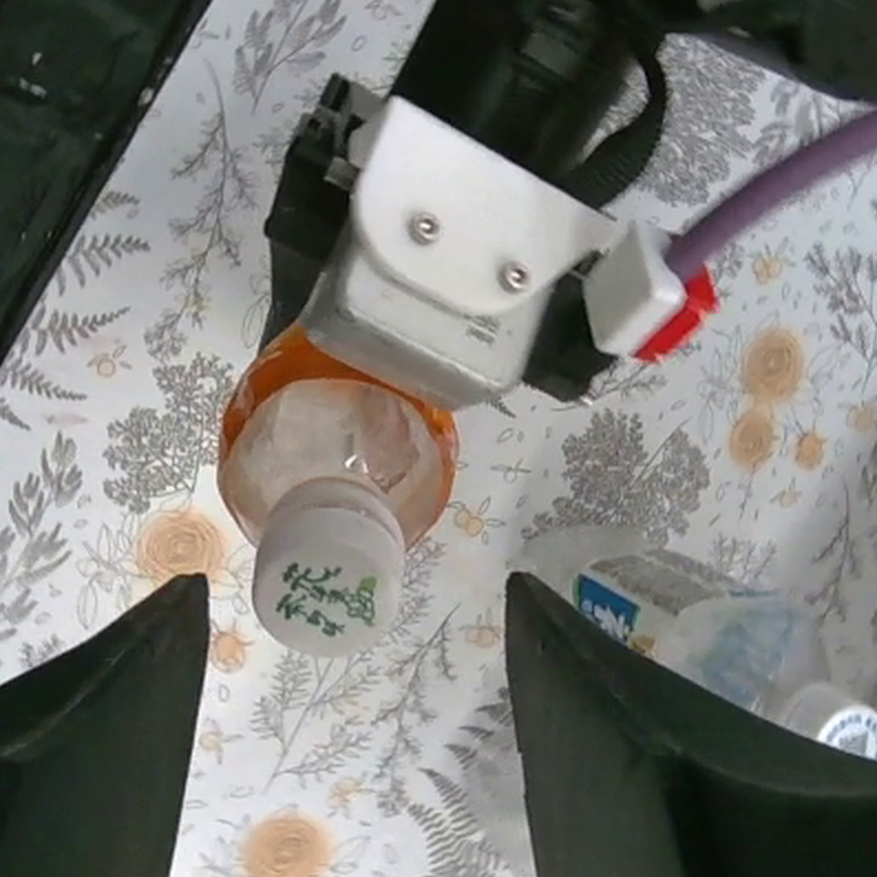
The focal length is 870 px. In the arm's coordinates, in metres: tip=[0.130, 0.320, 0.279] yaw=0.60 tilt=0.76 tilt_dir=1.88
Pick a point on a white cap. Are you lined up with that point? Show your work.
White cap: at (330, 559)
Where the gripper would land if lowered straight down: (332, 569)
Offset right in the image ≈ -0.001 m
Offset up in the image ≈ 0.002 m
Image right, in the arm's axes = (cos(yaw), sin(yaw)) = (cos(0.60), sin(0.60)) = (0.825, 0.565)
Image up, in the arm's axes = (-sin(yaw), cos(yaw)) = (-0.565, 0.825)
Move = offset right * image right + offset up * image up = -0.001 * (0.825, 0.565) + 0.002 * (-0.565, 0.825) = (-0.002, 0.001) m
Goal = tip + move = (0.130, 0.320) + (-0.002, 0.001) = (0.128, 0.321) m
Length of the move = sqrt((-0.002)^2 + 0.001^2) = 0.002 m
Lined up (within 0.02 m)? 0.002 < 0.02, so yes
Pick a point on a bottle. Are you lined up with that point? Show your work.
Bottle: at (334, 462)
Where the gripper would land if lowered straight down: (332, 569)
Offset right in the image ≈ 0.006 m
Offset up in the image ≈ 0.016 m
Image right, in the arm's axes = (cos(yaw), sin(yaw)) = (cos(0.60), sin(0.60)) = (0.825, 0.565)
Image up, in the arm's axes = (-sin(yaw), cos(yaw)) = (-0.565, 0.825)
Move = offset right * image right + offset up * image up = 0.006 * (0.825, 0.565) + 0.016 * (-0.565, 0.825) = (-0.004, 0.017) m
Goal = tip + move = (0.130, 0.320) + (-0.004, 0.017) = (0.126, 0.337) m
Length of the move = sqrt((-0.004)^2 + 0.017^2) = 0.017 m
Lined up (within 0.02 m)? 0.017 < 0.02, so yes
